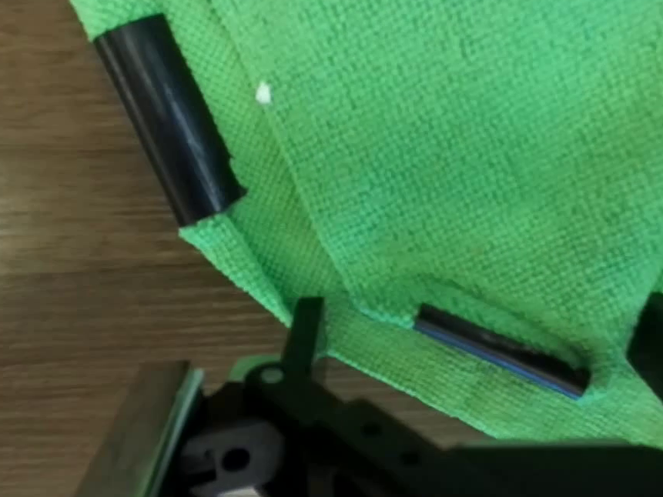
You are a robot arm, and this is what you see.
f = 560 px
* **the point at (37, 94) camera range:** 157 millimeters
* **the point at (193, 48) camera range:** 148 millimeters
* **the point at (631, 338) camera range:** 152 millimeters
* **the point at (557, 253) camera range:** 141 millimeters
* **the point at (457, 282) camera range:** 151 millimeters
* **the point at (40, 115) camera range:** 158 millimeters
